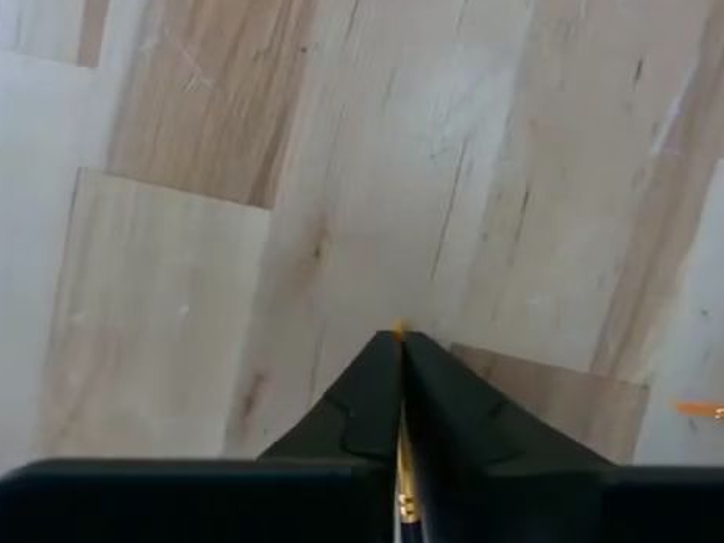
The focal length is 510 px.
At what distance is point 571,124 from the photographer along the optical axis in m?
0.09

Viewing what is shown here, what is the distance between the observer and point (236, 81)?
9.1 cm

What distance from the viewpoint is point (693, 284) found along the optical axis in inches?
3.59

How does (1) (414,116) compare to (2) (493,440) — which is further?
(1) (414,116)

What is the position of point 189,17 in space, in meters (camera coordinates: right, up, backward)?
(-0.031, 0.045, -0.090)

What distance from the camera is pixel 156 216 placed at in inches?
3.70

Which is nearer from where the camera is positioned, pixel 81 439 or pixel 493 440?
pixel 493 440

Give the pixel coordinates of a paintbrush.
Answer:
[404, 456]

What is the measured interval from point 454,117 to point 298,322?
0.153 ft

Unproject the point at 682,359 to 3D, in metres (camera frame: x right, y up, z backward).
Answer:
(0.056, -0.016, -0.089)

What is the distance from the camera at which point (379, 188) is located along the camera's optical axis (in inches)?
3.62

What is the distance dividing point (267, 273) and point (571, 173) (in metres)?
0.06

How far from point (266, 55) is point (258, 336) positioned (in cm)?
5.1

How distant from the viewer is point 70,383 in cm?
9.8

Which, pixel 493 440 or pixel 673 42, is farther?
pixel 673 42

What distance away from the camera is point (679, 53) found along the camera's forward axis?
0.09m

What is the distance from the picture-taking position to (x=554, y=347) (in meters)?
0.09
